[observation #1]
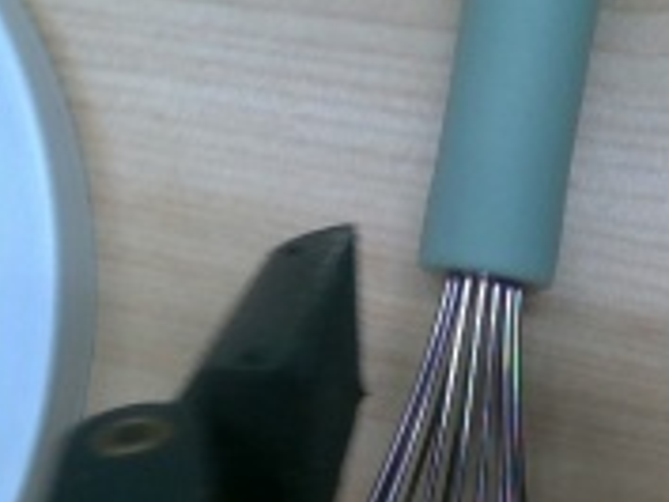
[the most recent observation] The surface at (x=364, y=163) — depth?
15.3 cm
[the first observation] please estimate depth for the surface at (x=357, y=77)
15.5 cm
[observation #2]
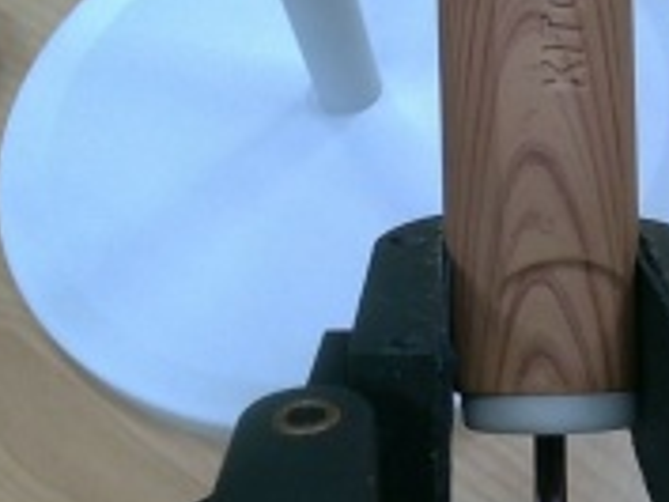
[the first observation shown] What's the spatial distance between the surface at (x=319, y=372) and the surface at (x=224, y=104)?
8.9 cm
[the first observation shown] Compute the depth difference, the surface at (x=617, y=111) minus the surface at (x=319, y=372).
6.0 cm
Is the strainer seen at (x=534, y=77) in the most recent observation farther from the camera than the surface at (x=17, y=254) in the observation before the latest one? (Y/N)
N
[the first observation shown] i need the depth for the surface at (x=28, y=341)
15.2 cm
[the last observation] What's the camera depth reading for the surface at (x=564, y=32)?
9.1 cm
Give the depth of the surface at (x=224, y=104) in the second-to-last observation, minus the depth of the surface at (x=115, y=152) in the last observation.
-9.4 cm
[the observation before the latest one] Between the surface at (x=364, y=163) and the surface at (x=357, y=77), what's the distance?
1.6 cm
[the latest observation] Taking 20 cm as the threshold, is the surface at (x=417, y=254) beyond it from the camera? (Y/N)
N
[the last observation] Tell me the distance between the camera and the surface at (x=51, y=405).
22.6 cm
